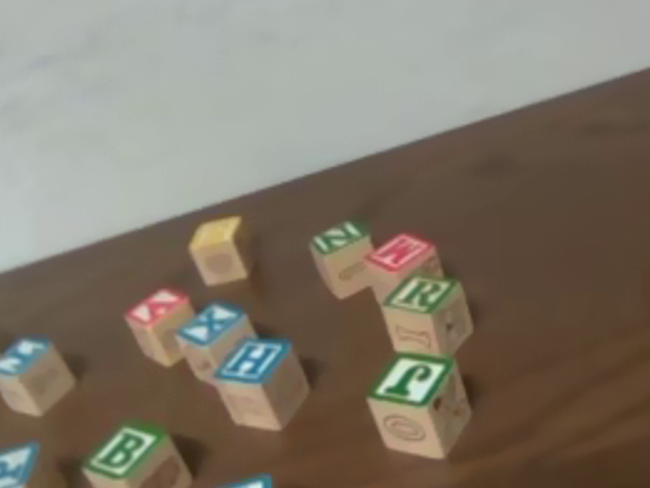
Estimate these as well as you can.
Before I pick it up, is the cube near (417, 397) wider than 3 centimeters?
yes
depth from camera for the cube near (417, 397)
Answer in cm. No need to be exact.
roughly 32 centimeters
